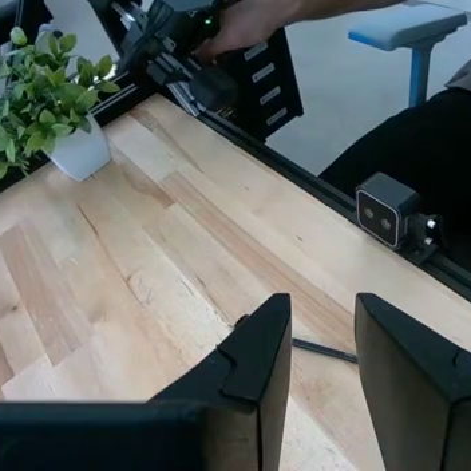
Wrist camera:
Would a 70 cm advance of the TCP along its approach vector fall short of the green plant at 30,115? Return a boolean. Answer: false
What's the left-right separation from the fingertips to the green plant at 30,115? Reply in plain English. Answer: Something like 27 cm to the left.
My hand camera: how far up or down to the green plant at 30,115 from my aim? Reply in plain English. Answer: Target offset 2 cm up.
